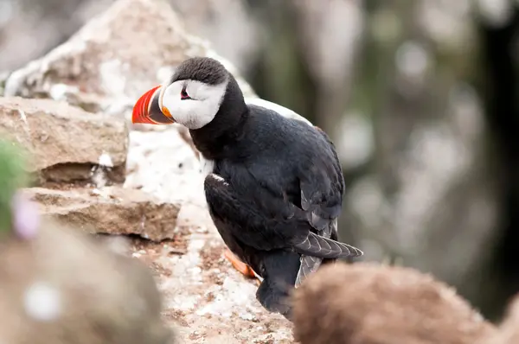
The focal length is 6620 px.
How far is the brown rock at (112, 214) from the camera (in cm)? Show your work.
Endpoints: (24, 191), (178, 213)
Real span ~ 14.1 cm
Apparent span = sqrt((178 - 24)**2 + (213 - 191)**2) = 156 px
Distance from the camera = focal length * real span / apparent span = 6620 * 14.1 / 156 = 598.3 cm
